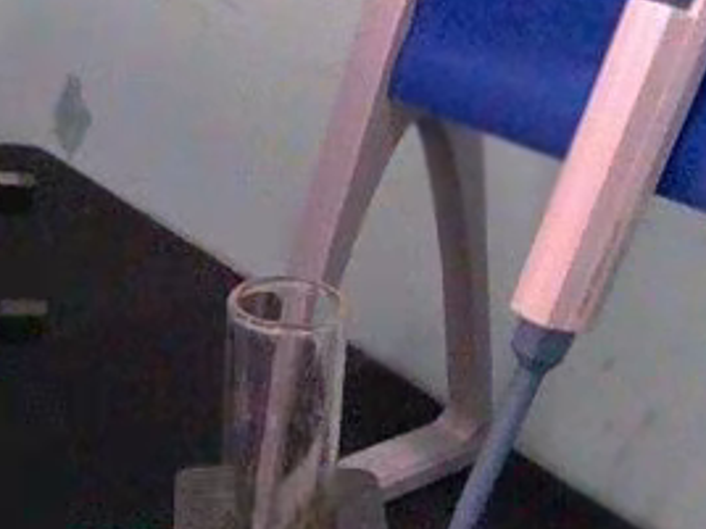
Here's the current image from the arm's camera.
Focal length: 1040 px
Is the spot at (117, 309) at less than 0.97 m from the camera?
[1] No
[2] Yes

[2]

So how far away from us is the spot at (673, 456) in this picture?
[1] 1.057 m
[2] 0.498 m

[2]

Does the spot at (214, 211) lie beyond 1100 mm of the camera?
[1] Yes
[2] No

[2]

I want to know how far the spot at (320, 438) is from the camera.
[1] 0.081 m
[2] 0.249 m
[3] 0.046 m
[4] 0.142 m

[4]

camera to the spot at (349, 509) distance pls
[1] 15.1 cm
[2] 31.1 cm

[1]

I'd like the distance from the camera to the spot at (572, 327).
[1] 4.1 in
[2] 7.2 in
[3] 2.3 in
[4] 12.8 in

[4]

